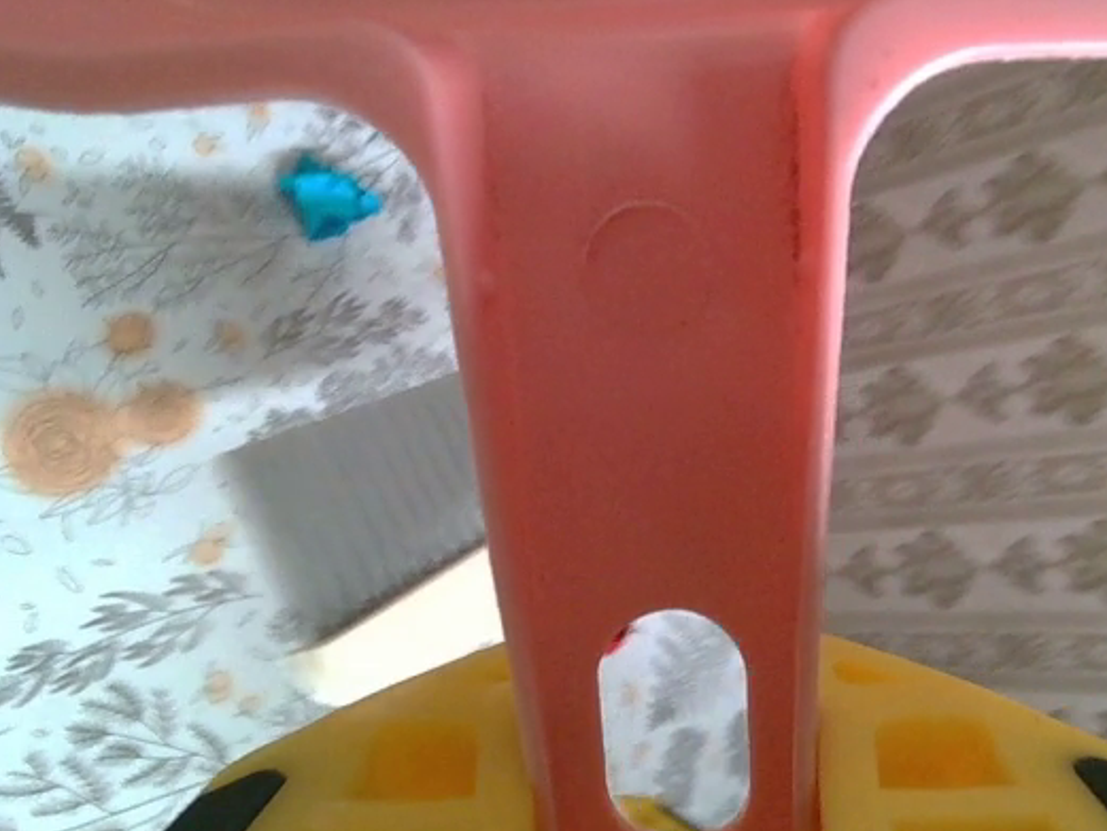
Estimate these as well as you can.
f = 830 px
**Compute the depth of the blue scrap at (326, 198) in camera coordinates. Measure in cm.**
Around 45.3 centimetres

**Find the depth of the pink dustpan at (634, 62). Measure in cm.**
Around 5.2 centimetres

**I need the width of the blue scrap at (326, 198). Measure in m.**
Around 0.036 metres

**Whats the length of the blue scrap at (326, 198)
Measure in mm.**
Around 50 millimetres

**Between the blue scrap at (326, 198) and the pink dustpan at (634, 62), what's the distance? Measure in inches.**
Around 17.6 inches

